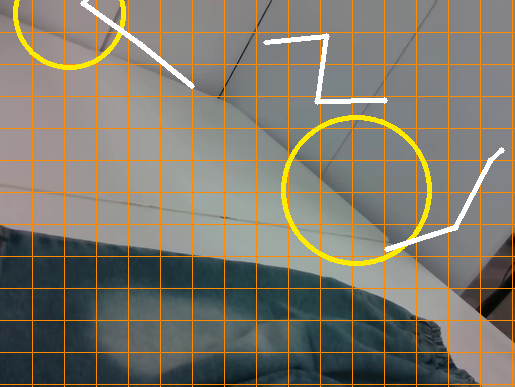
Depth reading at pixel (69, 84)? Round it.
73 cm
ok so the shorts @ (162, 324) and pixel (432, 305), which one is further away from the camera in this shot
pixel (432, 305)
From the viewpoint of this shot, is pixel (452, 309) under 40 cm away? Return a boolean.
false
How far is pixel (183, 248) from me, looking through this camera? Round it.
47 cm
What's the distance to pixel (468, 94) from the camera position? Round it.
93 cm
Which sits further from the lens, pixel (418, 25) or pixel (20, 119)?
pixel (418, 25)
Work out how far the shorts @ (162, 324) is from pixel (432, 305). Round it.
50 cm
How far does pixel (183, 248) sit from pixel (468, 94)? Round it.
70 cm
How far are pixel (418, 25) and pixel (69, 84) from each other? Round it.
69 cm
